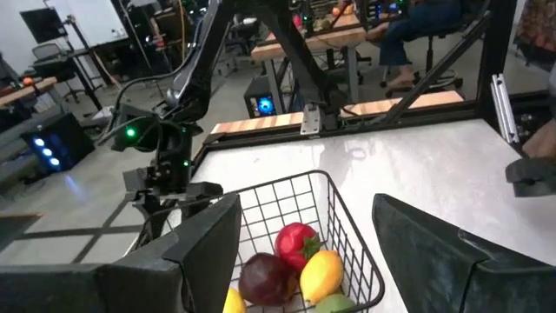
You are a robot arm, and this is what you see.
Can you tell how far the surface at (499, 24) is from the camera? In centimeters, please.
54.9 centimeters

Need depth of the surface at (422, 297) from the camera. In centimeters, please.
7.5 centimeters

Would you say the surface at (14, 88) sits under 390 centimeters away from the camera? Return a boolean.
true

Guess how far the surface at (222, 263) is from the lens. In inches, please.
3.3 inches

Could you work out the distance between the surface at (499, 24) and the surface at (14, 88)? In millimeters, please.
3716 millimeters

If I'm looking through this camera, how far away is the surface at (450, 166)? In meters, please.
0.554 meters

